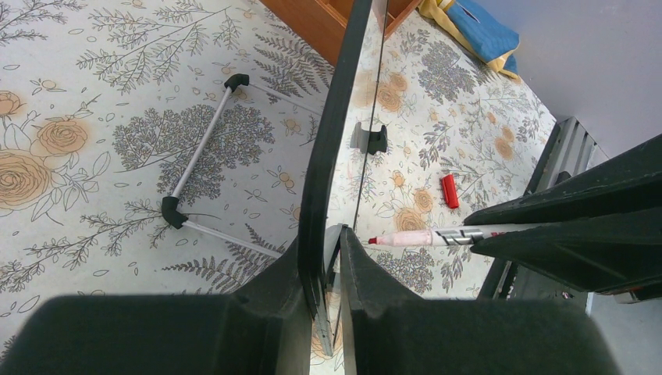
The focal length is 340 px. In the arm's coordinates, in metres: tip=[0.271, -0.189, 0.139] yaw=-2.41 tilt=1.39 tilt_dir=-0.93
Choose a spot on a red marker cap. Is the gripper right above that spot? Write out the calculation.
Red marker cap: at (446, 181)
Going straight down, the gripper lands at: (251, 290)
Error right in the picture ≈ 0.219 m
Error up in the picture ≈ 0.148 m
Picture right, in the arm's axes = (cos(yaw), sin(yaw)) = (cos(-2.41), sin(-2.41)) = (-0.744, -0.668)
Picture up, in the arm's axes = (-sin(yaw), cos(yaw)) = (0.668, -0.744)
Move = error right × picture right + error up × picture up = 0.219 × (-0.744, -0.668) + 0.148 × (0.668, -0.744) = (-0.064, -0.256) m
Goal = tip + move = (0.271, -0.189) + (-0.064, -0.256) = (0.207, -0.445) m
Length of the move = √((-0.064)² + (-0.256)²) = 0.264 m
Lined up (within 0.02 m)? 0.264 ≥ 0.02, so no
